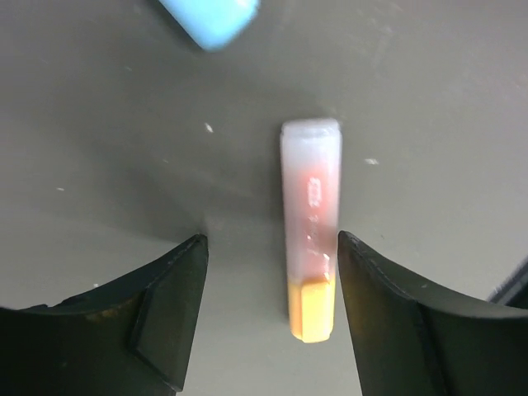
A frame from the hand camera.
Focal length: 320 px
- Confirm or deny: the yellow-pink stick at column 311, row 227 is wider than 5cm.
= No
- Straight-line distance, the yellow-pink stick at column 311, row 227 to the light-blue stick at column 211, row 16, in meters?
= 0.088
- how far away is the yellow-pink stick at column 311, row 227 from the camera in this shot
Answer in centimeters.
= 14.0
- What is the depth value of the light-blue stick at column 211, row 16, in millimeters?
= 92
